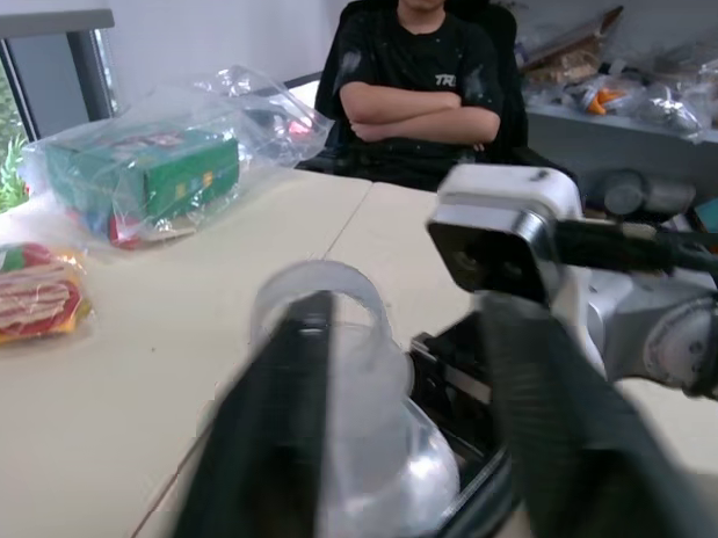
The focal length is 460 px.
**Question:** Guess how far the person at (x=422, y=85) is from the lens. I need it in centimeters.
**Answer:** The camera's distance to the person at (x=422, y=85) comes out to 110.6cm.

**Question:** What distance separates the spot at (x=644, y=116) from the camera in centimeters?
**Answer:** The spot at (x=644, y=116) lies at roughly 131.3cm from the camera.

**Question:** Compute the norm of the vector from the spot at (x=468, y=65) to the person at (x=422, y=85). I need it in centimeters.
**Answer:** The estimated distance from the person at (x=422, y=85) to the spot at (x=468, y=65) is 11.7cm.

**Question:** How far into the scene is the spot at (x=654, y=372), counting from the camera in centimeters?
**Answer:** The spot at (x=654, y=372) is at a depth of 22.0cm.

